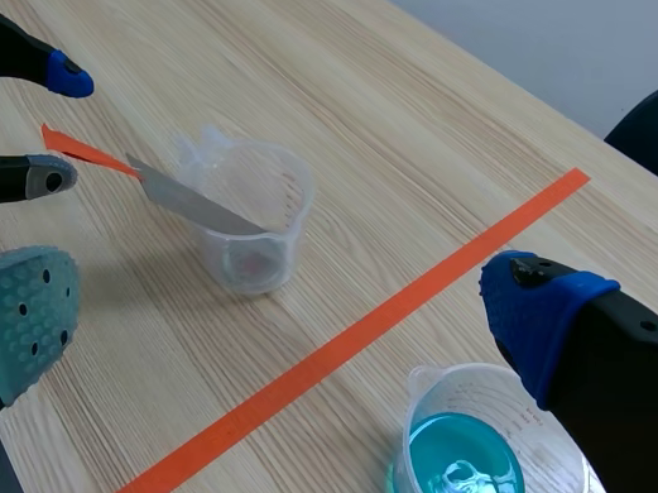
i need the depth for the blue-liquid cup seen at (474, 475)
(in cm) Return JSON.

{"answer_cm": 29.0}

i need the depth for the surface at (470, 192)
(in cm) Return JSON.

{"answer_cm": 47.4}

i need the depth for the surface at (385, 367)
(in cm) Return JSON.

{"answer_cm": 36.0}

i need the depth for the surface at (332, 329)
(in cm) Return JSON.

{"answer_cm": 37.5}

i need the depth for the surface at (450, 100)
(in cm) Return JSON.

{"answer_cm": 55.6}

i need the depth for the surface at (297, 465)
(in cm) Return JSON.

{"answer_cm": 31.4}

